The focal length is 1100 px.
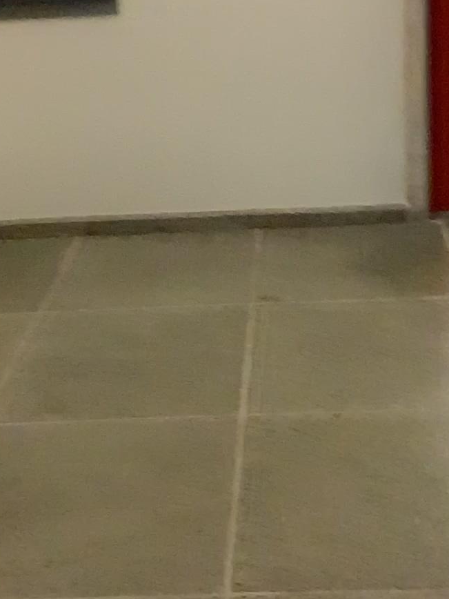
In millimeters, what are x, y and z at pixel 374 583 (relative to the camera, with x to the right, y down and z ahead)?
(291, 547, 2175)

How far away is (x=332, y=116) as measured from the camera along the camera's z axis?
394cm

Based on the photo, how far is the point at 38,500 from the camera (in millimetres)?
2527

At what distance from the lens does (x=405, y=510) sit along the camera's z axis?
2.39m

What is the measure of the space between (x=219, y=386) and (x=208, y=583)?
2.61 feet

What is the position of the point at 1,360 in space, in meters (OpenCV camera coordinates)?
(-0.63, 0.17, 3.18)

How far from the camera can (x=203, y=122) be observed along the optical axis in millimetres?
3963

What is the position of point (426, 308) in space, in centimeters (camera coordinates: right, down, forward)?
(60, 3, 330)

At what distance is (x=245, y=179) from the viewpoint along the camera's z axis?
404cm

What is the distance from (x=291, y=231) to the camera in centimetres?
399

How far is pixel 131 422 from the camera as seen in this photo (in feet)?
9.21

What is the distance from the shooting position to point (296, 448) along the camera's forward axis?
104 inches

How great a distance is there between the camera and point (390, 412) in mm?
2757
